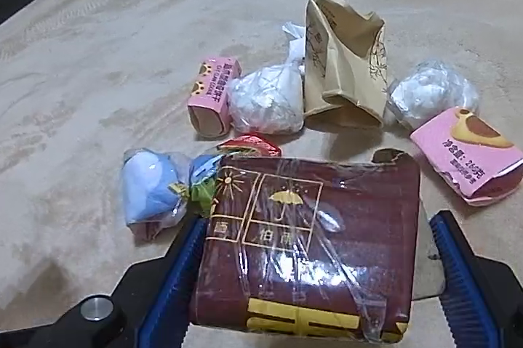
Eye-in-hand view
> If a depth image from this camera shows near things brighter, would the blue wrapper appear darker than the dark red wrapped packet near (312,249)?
yes
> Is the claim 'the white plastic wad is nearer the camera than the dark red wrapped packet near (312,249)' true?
no
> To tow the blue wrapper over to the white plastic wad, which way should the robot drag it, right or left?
right
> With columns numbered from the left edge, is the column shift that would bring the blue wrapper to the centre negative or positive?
positive
